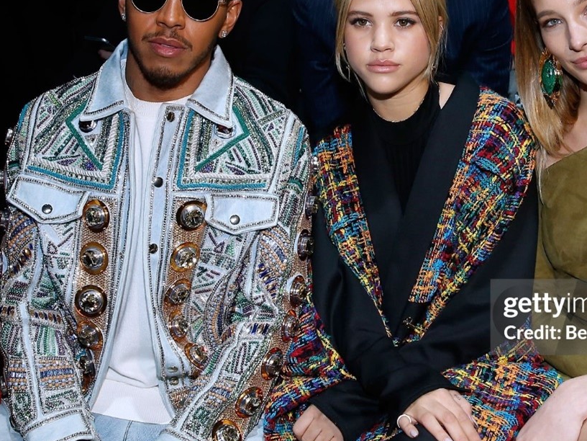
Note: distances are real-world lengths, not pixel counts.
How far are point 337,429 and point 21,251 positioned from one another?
3.03 feet

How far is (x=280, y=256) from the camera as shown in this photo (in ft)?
8.33

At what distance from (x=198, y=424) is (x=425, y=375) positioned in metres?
0.57

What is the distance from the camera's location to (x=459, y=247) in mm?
2592

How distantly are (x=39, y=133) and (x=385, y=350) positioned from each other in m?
1.07

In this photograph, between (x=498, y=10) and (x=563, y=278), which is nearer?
(x=563, y=278)

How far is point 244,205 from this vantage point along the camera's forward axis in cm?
254

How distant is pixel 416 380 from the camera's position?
2431 mm

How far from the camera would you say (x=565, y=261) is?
2.57 m

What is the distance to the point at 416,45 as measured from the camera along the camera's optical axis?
2685 millimetres

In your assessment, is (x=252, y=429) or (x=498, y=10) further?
(x=498, y=10)

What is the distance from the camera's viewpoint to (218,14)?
8.46ft

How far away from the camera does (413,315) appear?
2586mm

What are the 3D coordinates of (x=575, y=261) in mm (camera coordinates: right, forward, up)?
(745, 2542, -108)

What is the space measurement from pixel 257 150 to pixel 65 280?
0.59 m

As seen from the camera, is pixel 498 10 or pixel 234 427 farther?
pixel 498 10

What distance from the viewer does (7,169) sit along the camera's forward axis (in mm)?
2653

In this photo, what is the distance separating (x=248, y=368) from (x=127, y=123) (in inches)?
28.3

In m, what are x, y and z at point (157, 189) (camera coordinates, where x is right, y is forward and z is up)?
(-0.35, 2.58, 0.08)

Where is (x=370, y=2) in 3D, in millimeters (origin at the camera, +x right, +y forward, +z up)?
(211, 2689, 600)

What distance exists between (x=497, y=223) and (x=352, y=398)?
602 mm
